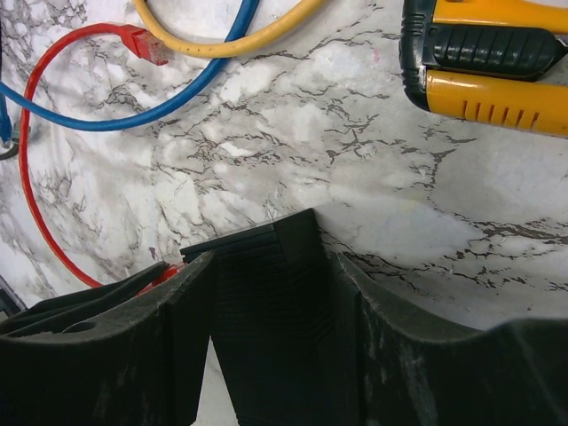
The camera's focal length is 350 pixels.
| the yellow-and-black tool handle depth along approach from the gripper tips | 0.01 m. |
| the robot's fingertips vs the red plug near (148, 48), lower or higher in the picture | Lower. |
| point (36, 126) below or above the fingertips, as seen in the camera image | Above. |
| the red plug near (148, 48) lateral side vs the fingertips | Left. |
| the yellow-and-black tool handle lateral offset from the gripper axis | Right 0.06 m. |
